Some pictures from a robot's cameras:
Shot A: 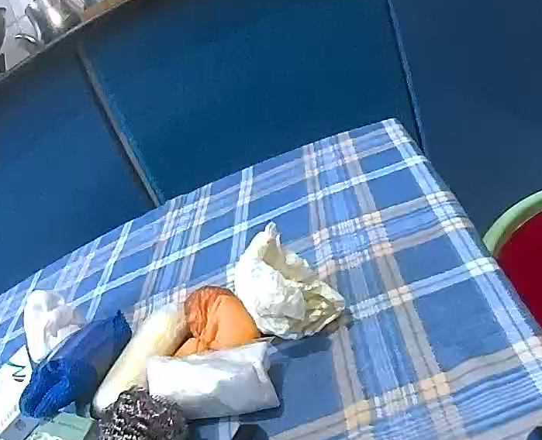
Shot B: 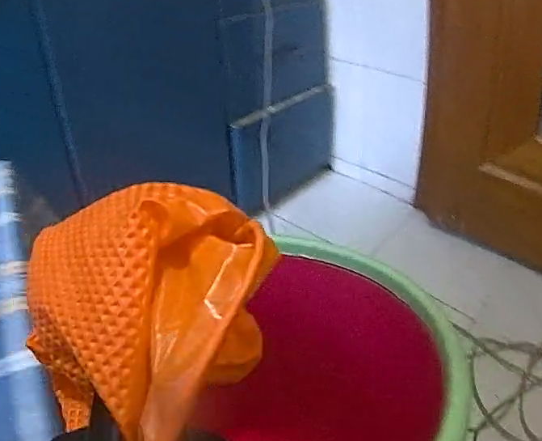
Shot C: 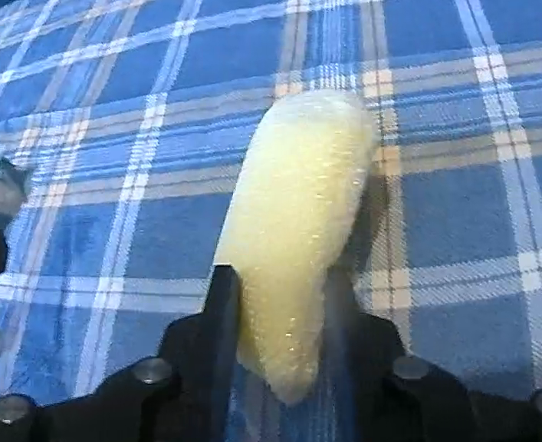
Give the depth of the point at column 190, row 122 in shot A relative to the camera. 0.705 meters.
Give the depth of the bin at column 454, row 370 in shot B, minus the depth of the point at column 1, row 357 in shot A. -0.194 meters.
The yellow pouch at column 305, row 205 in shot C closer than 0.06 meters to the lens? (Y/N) N.
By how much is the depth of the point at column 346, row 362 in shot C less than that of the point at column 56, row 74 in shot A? 0.529 meters.
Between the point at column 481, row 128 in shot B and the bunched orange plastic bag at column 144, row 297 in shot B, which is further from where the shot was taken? The point at column 481, row 128 in shot B.
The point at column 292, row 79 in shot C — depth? 0.197 meters.
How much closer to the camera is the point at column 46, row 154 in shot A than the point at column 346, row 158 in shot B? 0.778 meters.
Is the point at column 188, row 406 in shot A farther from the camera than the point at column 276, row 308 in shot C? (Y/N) Y.
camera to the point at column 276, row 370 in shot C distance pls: 0.120 meters.
